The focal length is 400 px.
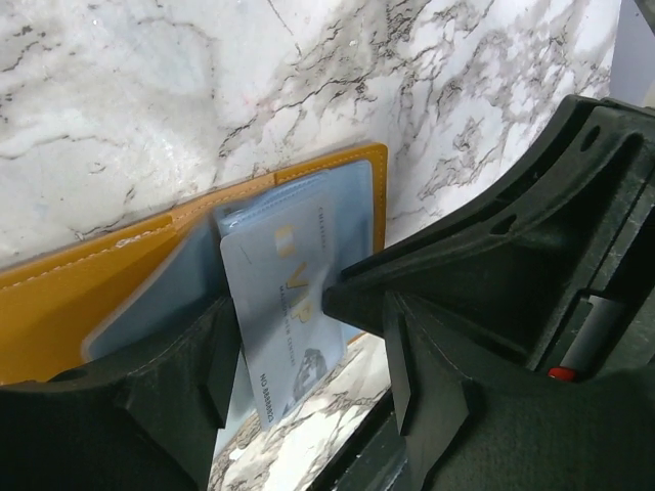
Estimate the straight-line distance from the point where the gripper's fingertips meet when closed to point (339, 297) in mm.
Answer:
20

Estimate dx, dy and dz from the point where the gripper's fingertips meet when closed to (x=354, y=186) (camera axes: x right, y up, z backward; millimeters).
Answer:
(17, 47, -27)

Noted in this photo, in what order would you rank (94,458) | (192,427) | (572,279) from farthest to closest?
(572,279), (192,427), (94,458)

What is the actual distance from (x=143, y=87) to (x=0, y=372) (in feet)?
0.283

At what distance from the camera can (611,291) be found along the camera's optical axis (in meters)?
0.119

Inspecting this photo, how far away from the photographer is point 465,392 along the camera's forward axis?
65 millimetres

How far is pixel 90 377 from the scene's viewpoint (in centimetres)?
7.2

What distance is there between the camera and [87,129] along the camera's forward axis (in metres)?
0.107

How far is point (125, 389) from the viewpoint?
0.221ft

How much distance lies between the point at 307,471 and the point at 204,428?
14.9cm

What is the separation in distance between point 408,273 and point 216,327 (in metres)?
0.072

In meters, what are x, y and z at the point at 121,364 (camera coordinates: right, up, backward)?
(-0.043, -0.023, -0.081)

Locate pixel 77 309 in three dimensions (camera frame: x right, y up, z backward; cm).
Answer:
(-7.3, -1.7, -11.5)

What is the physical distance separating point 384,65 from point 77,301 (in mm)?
151

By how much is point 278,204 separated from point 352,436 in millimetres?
180

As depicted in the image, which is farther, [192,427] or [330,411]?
[330,411]

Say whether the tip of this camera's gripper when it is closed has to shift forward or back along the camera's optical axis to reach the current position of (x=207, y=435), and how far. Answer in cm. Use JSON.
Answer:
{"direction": "back", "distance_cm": 4.0}

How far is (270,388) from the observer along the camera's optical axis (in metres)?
0.160

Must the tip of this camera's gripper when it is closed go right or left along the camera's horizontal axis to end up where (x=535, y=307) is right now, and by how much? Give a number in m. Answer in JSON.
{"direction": "right", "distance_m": 0.077}

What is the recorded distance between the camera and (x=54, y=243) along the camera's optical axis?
0.109m

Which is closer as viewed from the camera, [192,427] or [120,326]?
[192,427]

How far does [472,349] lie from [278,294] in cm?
8.0

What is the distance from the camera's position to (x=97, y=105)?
107mm

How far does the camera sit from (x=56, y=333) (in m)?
0.112

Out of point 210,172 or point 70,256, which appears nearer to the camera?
point 70,256

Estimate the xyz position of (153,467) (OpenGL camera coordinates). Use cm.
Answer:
(-3.5, -4.3, -7.8)

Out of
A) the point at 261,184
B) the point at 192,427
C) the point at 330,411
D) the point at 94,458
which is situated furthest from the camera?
the point at 330,411
